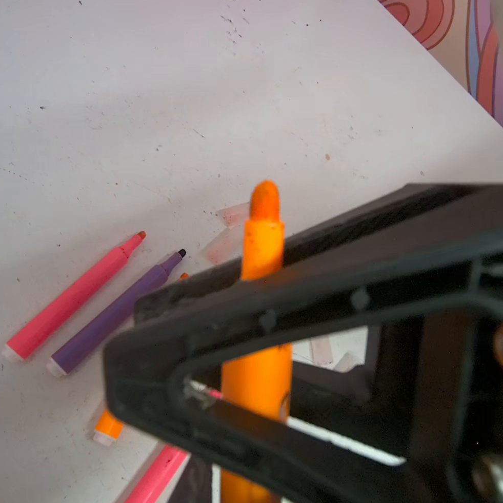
To get rid of the purple pen at 114,317 with a single half-width crop, which side should I cut away, right or left?
=> left
If you cut the picture in two and binned the half without the purple pen at 114,317, which half, right or left, did you bin?
=> right
